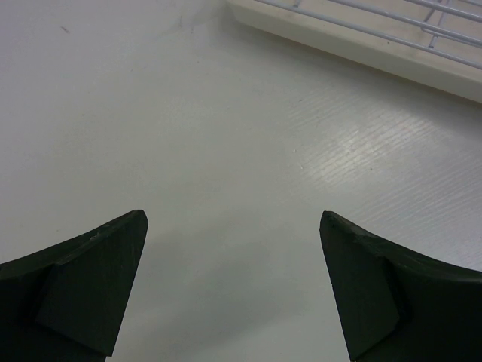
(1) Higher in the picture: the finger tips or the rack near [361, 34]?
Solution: The rack near [361, 34].
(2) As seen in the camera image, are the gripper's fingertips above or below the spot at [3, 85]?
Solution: Below.
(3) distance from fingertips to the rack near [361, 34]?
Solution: 19.4 cm.
